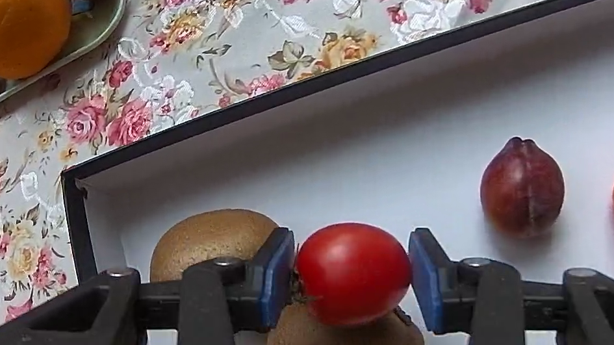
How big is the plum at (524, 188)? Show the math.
True size ≈ 3.6 cm
Edges: (492, 225), (552, 158)
Size in the image = √((552 − 492)² + (225 − 158)²) = 90 px
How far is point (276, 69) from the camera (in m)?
0.234
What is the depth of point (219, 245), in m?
0.166
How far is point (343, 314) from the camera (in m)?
0.128
